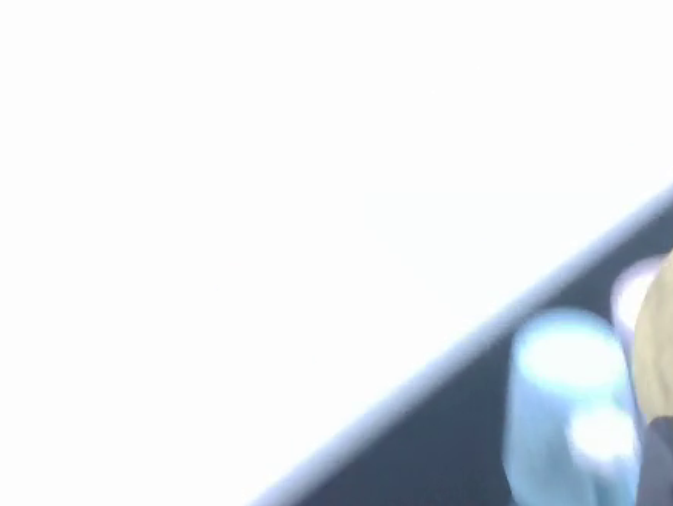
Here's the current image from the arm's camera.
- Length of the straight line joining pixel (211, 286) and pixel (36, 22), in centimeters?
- About 20cm.
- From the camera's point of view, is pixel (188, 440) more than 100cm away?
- No.
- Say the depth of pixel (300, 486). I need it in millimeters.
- About 714mm.
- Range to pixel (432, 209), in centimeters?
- About 73cm.
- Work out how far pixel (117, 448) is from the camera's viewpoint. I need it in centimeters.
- About 62cm.
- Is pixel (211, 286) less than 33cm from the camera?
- No.
